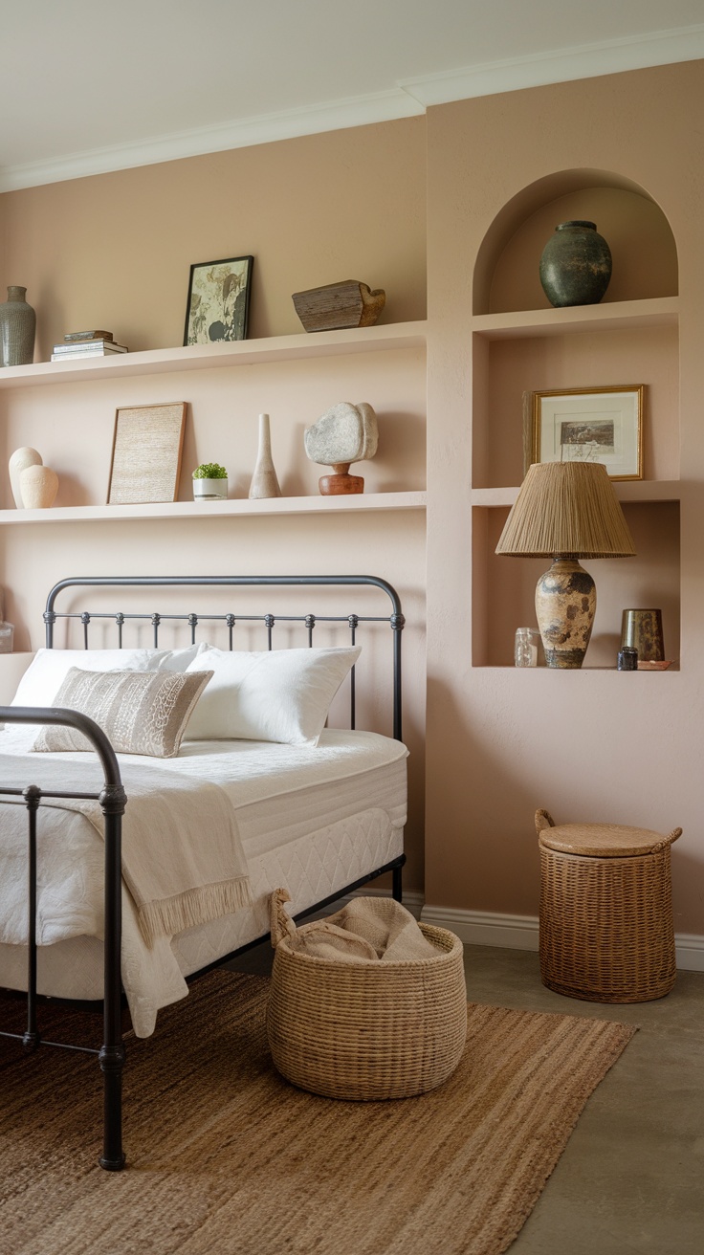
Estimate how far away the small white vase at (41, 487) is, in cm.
427.0
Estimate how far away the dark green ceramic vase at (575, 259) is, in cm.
340.6
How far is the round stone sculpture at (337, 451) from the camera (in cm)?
376.6
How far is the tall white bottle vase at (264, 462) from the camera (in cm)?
390.0
